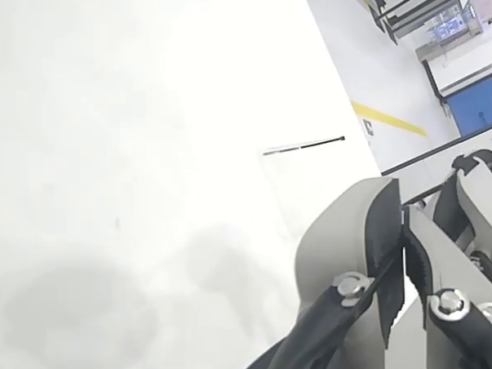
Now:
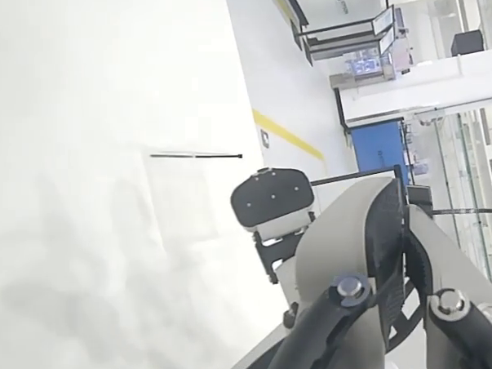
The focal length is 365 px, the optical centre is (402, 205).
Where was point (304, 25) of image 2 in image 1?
[382, 6]
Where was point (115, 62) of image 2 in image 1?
[213, 70]
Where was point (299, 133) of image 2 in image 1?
[398, 114]
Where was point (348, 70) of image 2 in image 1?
[433, 38]
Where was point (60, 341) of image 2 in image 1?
[217, 339]
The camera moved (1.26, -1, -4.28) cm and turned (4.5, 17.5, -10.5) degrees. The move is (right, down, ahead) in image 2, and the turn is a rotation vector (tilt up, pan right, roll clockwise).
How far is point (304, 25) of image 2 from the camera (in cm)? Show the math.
Match in image 1: (382, 6)
Lens distortion: small
With the camera's turn undone = (382, 6) rotated by (-4.5, -17.5, 10.5) degrees = (304, 23)
Parallax in y = 23 - 25 = -2 px, too small to triangulate
Estimated depth: about 346.4 cm
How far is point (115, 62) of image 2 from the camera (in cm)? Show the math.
Match in image 1: (213, 70)
Lens distortion: small
With the camera's turn undone = (213, 70) rotated by (-4.5, -17.5, 10.5) degrees = (85, 25)
Parallax in y = 25 - 62 = -37 px
Pixels from centre = 25 - 205 = -180 px
Depth = (focal length * move down - pixels from centre * move ahead) / parallax = (365 * (-1) - (-180) * (-4.28)) / (-37) = (-365 - 770.4) / (-37) = -1135.4 / (-37) = 30.7 cm
